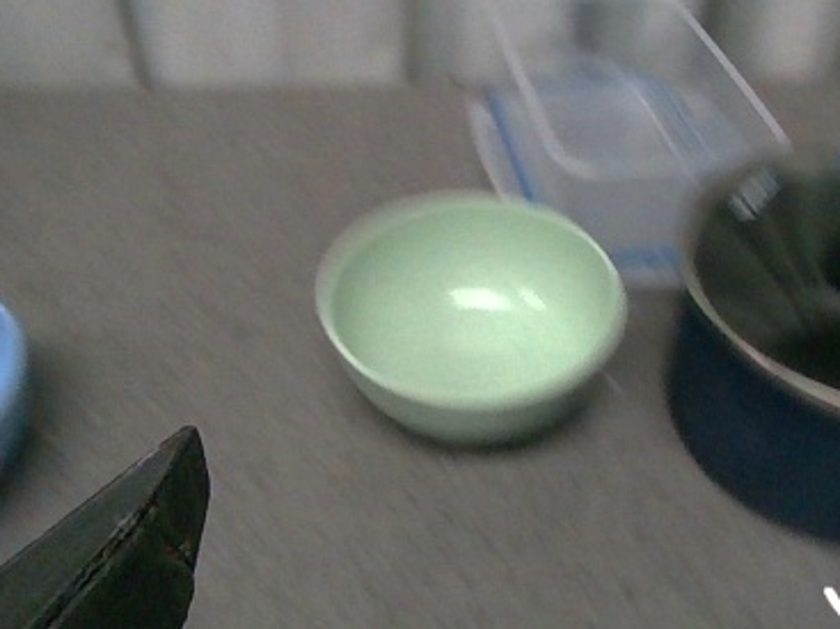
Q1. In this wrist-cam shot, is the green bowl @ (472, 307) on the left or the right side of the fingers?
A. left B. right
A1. A. left

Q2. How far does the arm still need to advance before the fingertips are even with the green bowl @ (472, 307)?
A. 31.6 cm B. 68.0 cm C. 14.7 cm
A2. A. 31.6 cm

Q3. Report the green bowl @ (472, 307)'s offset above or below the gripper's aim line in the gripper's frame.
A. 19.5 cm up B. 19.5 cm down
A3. B. 19.5 cm down

